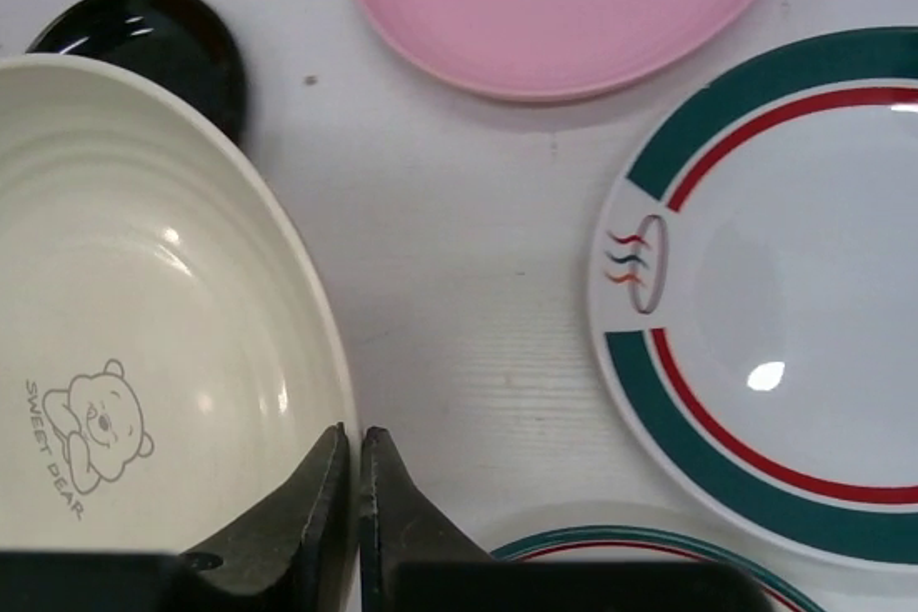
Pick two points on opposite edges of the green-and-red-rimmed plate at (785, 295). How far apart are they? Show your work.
Physical size: about 18.2 cm
Edges: (753, 59), (753, 531)
Size in the image = 531 - 59 = 472 px
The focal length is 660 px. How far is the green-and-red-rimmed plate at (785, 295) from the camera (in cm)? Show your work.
Distance = focal length * physical size / size in the image = 660 * 18.2 / 472 = 25.4 cm
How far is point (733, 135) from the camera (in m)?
0.262
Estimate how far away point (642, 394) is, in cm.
25.1
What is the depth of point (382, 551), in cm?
8.1
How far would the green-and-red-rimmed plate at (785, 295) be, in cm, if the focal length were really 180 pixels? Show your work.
Distance = focal length * physical size / size in the image = 180 * 18.2 / 472 = 6.9 cm
